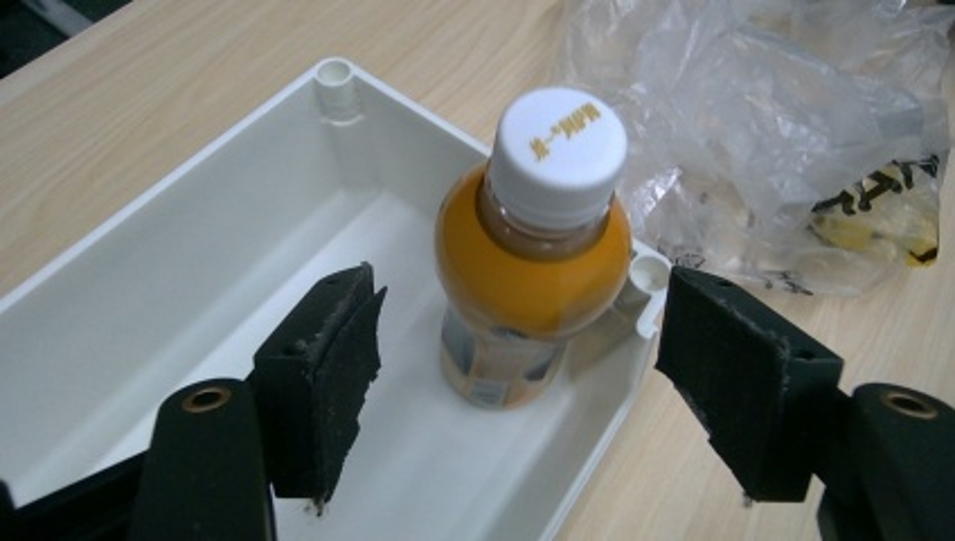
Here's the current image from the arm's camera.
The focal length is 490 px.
Query: If the two vertical halves of the frame changed places, would the part of the white tray at column 307, row 197 be found to the right of the centre line?
Result: yes
Query: To get the white tray at column 307, row 197 out of the picture by the longest sideways route, do I slide it left or right?
Result: right
